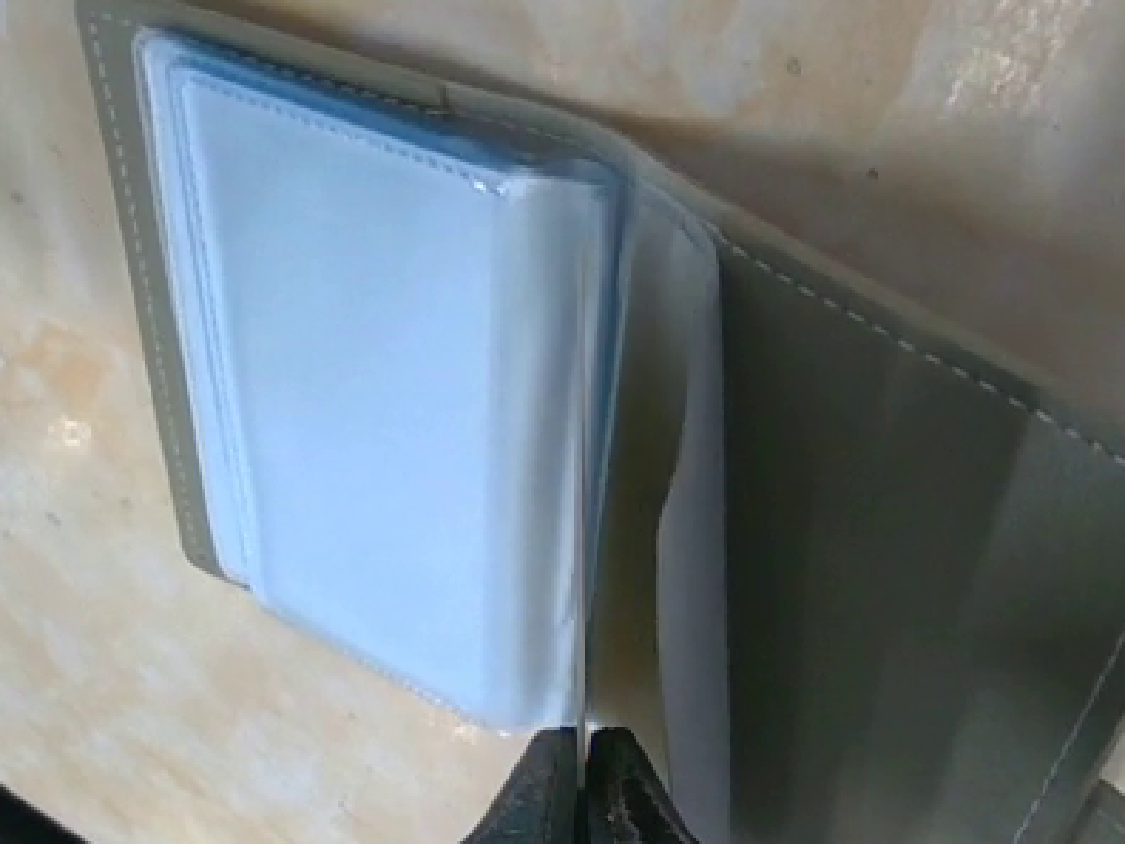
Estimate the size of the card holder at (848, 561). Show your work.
Physical size ≈ 15.6 cm
Edges: (112, 171), (1097, 770)
Size in pixels = √((1097 − 112)² + (770 − 171)²) = 1153 px
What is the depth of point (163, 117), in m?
0.160
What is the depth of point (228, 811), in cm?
29.7
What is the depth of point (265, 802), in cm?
28.4
